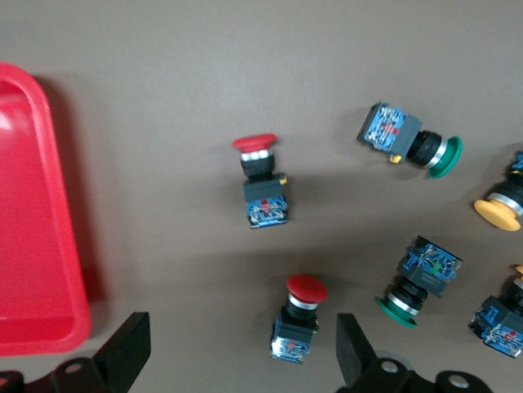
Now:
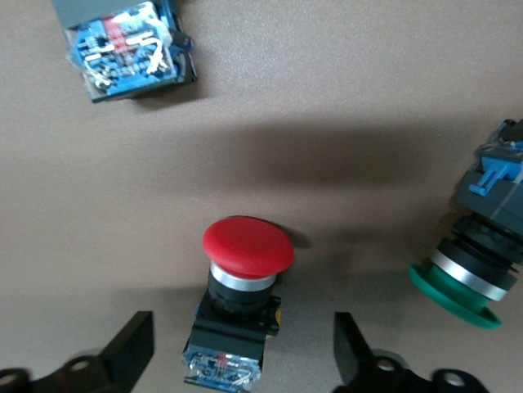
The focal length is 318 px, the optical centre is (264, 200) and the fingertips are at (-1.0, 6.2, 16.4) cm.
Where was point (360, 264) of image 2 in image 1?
[355, 298]
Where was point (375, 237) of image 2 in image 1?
[363, 285]
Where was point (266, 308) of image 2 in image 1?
[311, 319]
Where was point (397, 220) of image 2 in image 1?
[373, 278]
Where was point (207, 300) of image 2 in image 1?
[286, 313]
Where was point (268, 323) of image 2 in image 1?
[313, 326]
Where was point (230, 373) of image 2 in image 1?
[294, 351]
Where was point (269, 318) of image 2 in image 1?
[313, 324]
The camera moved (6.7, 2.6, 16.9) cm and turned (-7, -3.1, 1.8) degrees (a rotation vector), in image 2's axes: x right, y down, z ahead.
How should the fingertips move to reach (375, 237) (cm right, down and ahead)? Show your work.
In image 1: (363, 285)
Lens distortion: small
Without the rotation = (363, 285) rotated by (7, 3.1, -1.8) degrees = (382, 242)
Shift in x = 382 − 375 = 7 px, too small to triangulate
Depth by eye ≈ 15.1 cm
Right of the camera = (x − centre x) × depth ÷ focal length = (375 − 264) × 15.1 ÷ 318 = 5.3 cm
Down from the camera = (y − centre y) × depth ÷ focal length = (237 − 200) × 15.1 ÷ 318 = 1.8 cm
Offset = (right, down, depth) − fingertips = (5.3, 1.8, 15.1) − (-1.0, 6.2, 16.4) = (6.3, -4.4, -1.3) cm
Would closing now pinch that exact spot? no
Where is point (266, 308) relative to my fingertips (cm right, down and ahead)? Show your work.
In image 1: (311, 319)
Lens distortion: small
Without the rotation = (311, 319) rotated by (7, 3.1, -1.8) degrees = (330, 276)
Shift in x = 330 − 266 = 64 px
Pixels from centre = 330 − 264 = 66 px
Depth = (focal length × move right − pixels from centre × move ahead) ÷ shift = (318 × 6.7 − 66 × 16.9) ÷ 64 = (2130.6 − 1115.4) ÷ 64 = 1015.2 ÷ 64 = 15.9 cm
Right of the camera = (x − centre x) × depth ÷ focal length = (266 − 264) × 15.9 ÷ 318 = 0.1 cm
Down from the camera = (y − centre y) × depth ÷ focal length = (308 − 200) × 15.9 ÷ 318 = 5.4 cm
Offset = (right, down, depth) − fingertips = (0.1, 5.4, 15.9) − (-1.0, 6.2, 16.4) = (1.1, -0.8, -0.5) cm
Would closing now pinch that exact spot? yes
